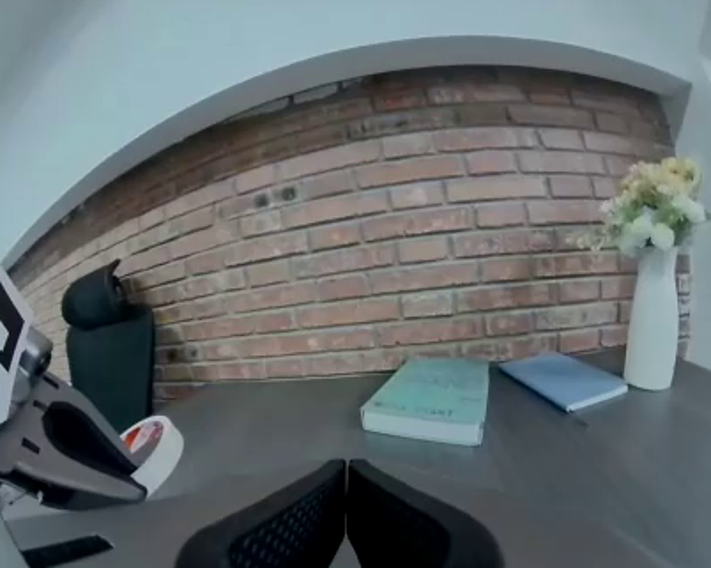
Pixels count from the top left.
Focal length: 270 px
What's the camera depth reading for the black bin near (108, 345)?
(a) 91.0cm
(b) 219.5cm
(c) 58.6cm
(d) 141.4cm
(c)
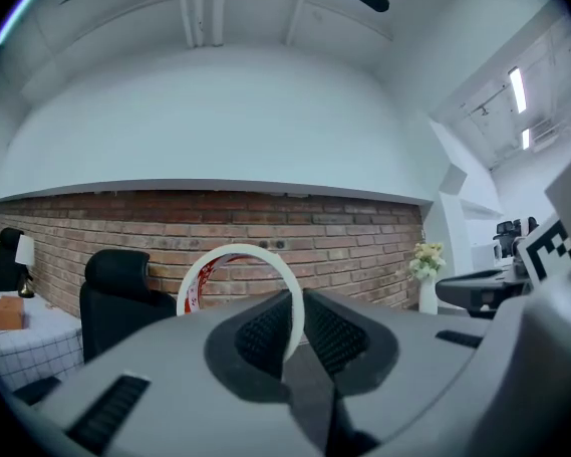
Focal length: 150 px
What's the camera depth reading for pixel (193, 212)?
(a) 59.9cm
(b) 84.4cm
(a)
